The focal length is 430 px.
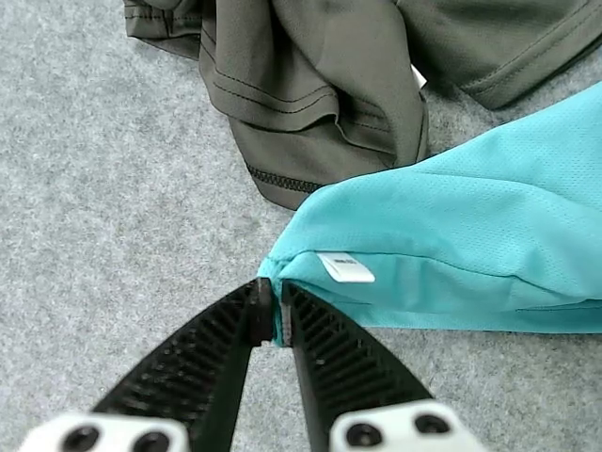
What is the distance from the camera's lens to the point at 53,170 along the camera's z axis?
276mm

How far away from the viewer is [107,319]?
0.26 metres

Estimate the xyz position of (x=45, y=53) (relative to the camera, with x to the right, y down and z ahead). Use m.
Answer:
(-0.161, -0.111, 0.283)

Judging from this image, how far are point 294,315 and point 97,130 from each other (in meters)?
0.21

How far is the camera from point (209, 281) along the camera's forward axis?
24.6 centimetres

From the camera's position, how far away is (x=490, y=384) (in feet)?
0.68

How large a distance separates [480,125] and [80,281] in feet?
0.80

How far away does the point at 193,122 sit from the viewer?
0.26m

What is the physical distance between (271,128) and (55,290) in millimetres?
170

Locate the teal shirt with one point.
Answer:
(451,245)

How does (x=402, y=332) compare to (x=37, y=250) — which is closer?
(x=402, y=332)

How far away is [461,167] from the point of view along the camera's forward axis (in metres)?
0.15

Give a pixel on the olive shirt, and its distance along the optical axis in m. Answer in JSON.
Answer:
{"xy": [310, 85], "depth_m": 0.225}

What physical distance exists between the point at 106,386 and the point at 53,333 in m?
0.05

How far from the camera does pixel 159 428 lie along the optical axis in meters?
0.07

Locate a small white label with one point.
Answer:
[345, 268]

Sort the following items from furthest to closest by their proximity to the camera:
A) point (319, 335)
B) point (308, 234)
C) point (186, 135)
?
point (186, 135), point (308, 234), point (319, 335)

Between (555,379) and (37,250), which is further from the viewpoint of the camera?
(37,250)

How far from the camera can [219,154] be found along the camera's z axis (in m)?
0.25

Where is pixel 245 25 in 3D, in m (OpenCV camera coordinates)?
(-0.022, -0.094, 0.206)
